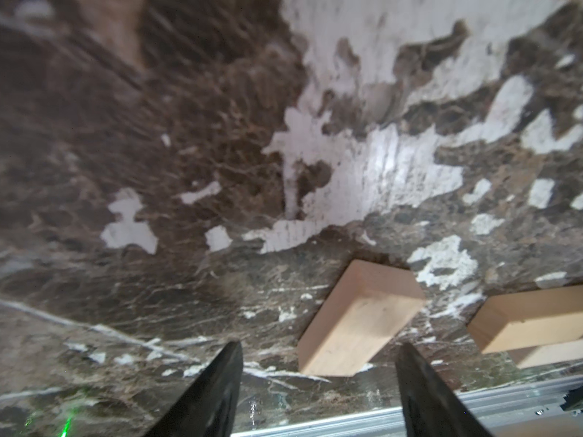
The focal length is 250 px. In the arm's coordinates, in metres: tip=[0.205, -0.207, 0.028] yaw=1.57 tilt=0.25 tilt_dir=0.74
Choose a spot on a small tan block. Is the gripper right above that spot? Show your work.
Small tan block: at (376, 298)
Going straight down, the gripper lands at: (317, 346)
Gap right in the image ~ 0.020 m
Gap up in the image ~ 0.027 m
Image right, in the arm's axes = (cos(yaw), sin(yaw)) = (cos(1.57), sin(1.57)) = (0.001, 1.000)
Image up, in the arm's axes = (-sin(yaw), cos(yaw)) = (-1.000, 0.001)
Move = gap right * image right + gap up * image up = 0.020 * (0.001, 1.000) + 0.027 * (-1.000, 0.001) = (-0.027, 0.020) m
New position = tip + move = (0.205, -0.207) + (-0.027, 0.020) = (0.178, -0.187) m
Distance to move = sqrt((-0.027)**2 + 0.020**2) = 0.034 m
Lined up (within 0.02 m)? 0.034 >= 0.02, so no
